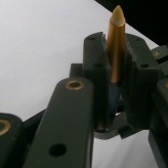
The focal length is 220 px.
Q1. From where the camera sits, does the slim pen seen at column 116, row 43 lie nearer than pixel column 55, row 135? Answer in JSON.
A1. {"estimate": false}

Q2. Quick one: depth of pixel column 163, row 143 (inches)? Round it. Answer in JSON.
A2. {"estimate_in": 3}

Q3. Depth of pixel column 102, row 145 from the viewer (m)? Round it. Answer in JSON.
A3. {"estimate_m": 0.23}

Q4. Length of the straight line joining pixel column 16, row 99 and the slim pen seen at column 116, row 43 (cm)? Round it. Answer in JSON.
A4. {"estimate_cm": 16}

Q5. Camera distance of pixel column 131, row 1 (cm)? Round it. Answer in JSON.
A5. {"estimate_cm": 124}

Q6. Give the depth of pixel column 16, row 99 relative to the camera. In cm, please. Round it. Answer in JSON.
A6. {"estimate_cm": 23}

